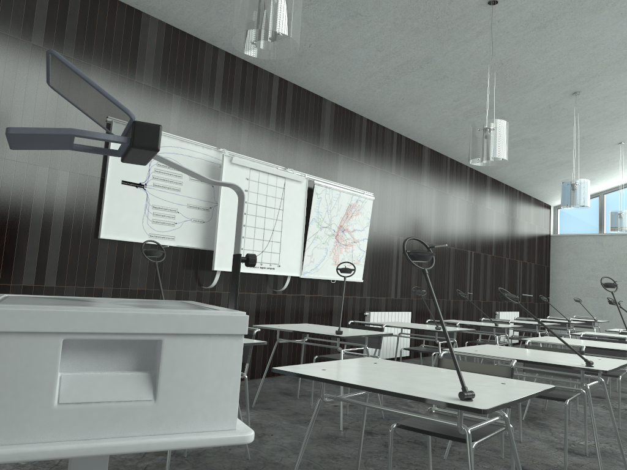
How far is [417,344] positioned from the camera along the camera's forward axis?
8.14 meters

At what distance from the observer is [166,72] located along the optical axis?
4.86 meters

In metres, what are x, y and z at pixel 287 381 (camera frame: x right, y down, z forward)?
(-0.27, 1.51, 5.60)

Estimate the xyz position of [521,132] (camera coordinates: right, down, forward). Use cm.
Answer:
(328, -162, 856)

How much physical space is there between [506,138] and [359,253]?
2.46 meters

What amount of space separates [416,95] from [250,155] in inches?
99.4

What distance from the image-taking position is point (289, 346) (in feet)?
19.7

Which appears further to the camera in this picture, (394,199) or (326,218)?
(394,199)

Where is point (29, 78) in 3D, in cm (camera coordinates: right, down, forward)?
(-207, -114, 395)

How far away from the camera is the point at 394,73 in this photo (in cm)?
631

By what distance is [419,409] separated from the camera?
462cm

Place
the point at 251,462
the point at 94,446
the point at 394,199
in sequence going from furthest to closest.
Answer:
1. the point at 394,199
2. the point at 251,462
3. the point at 94,446

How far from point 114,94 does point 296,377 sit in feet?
11.0

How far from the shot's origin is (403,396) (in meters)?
1.81

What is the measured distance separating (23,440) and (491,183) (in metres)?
10.3

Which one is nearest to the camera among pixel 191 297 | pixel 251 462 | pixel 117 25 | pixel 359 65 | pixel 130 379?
pixel 130 379

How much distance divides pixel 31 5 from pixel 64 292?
84.2 inches

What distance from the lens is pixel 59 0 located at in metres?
4.17

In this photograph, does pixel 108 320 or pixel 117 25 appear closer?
pixel 108 320

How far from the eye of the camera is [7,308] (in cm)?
101

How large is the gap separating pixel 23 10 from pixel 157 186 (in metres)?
1.61

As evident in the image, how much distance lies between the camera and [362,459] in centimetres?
320

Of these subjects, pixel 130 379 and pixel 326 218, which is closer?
pixel 130 379
